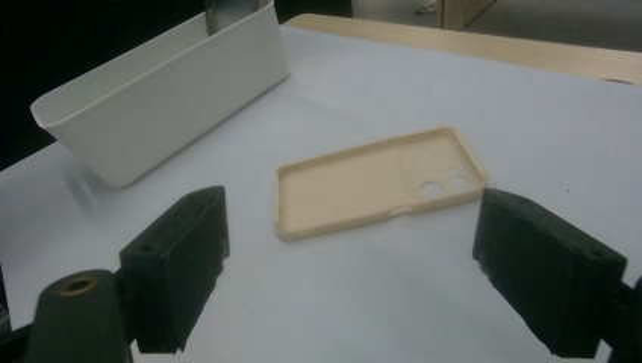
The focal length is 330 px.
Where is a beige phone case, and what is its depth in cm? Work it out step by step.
Pixel: (415, 173)
Edge pixels: (276, 204), (475, 159)
Apparent size = √((475 − 276)² + (204 − 159)²) = 204 px
True size ≈ 17.1 cm
Depth = focal length × true size ÷ apparent size = 330 × 17.1 ÷ 204 = 27.7 cm
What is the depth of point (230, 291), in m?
0.24
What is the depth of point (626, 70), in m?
0.34
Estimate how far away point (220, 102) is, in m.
0.39
